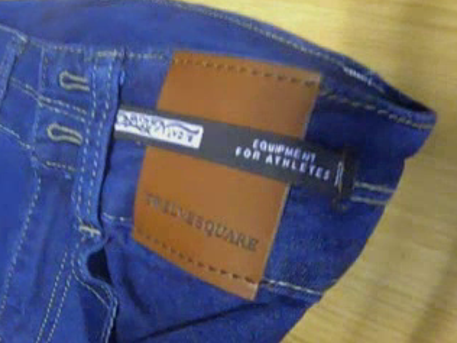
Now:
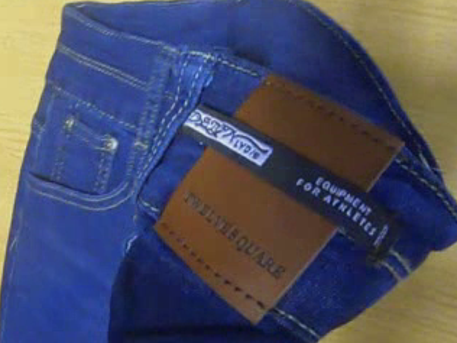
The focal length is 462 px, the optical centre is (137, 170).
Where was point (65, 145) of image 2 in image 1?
out of view
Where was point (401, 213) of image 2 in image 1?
moved
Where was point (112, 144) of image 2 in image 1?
out of view
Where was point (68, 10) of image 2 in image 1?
out of view
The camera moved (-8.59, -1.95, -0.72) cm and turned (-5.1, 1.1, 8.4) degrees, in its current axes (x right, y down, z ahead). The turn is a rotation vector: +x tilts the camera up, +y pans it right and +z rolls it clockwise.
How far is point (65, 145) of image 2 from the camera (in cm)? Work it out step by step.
Match in image 1: out of view, so can't triangulate
Depth ≈ 27.7 cm
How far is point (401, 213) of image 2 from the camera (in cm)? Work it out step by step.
Match in image 1: it moved, so can't triangulate
Depth ≈ 11.0 cm
